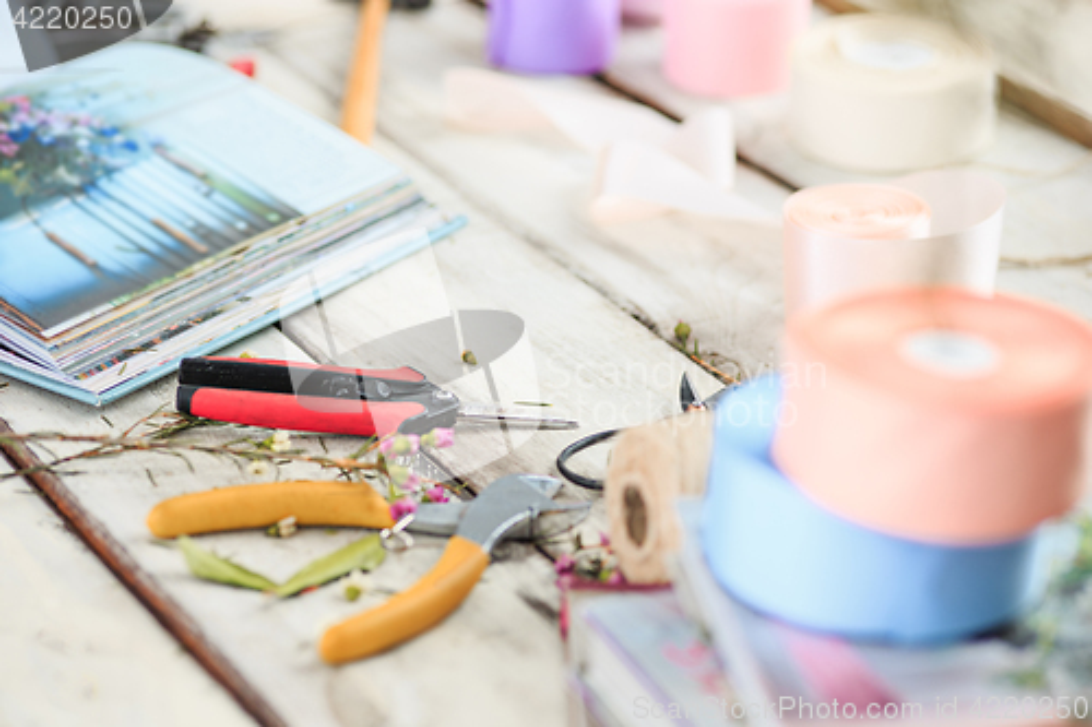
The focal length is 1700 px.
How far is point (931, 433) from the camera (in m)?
0.460
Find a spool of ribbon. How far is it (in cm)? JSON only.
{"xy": [846, 553], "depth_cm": 48.7}
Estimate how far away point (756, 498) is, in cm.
50.0
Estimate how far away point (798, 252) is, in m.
0.718
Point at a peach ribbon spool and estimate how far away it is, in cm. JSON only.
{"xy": [892, 236], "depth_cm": 70.6}
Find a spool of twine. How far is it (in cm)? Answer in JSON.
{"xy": [654, 492], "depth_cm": 56.5}
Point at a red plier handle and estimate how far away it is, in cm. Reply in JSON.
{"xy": [313, 398], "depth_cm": 68.2}
